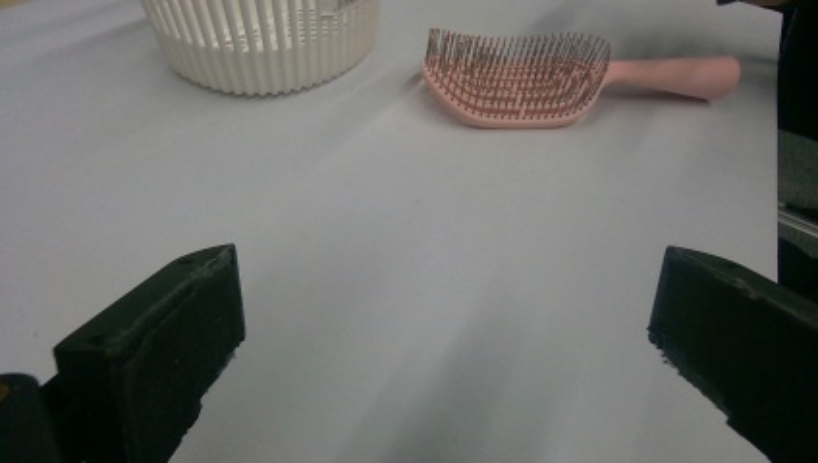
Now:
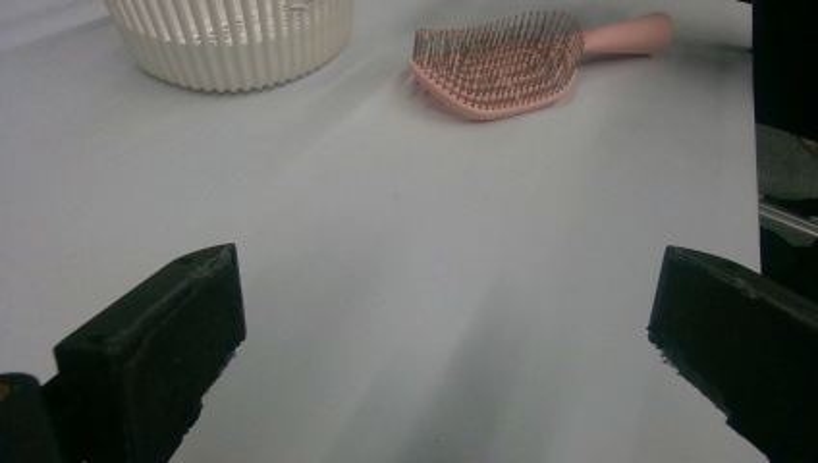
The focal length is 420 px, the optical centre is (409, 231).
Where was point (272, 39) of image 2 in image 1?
[301, 44]
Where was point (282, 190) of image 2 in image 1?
[306, 191]
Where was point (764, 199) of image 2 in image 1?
[786, 207]
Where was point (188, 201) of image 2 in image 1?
[217, 200]
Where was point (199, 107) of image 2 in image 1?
[228, 108]
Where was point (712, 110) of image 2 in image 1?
[734, 122]
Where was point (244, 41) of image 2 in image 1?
[272, 45]
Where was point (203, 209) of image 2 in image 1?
[231, 207]
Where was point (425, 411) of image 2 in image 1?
[440, 410]
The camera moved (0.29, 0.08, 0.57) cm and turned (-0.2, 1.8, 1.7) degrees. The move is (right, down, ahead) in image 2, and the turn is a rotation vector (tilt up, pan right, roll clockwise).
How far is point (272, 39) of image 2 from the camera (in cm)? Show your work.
Match in image 1: (301, 44)
Lens distortion: small
With the camera's turn undone = (301, 44) rotated by (0.2, -1.8, -1.7) degrees = (281, 44)
Shift in x = 281 − 272 = 9 px, too small to triangulate
Depth ≈ 23.0 cm
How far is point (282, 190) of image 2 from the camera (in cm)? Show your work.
Match in image 1: (306, 191)
Lens distortion: small
With the camera's turn undone = (306, 191) rotated by (0.2, -1.8, -1.7) degrees = (291, 192)
Shift in x = 291 − 282 = 9 px, too small to triangulate
Depth ≈ 20.5 cm
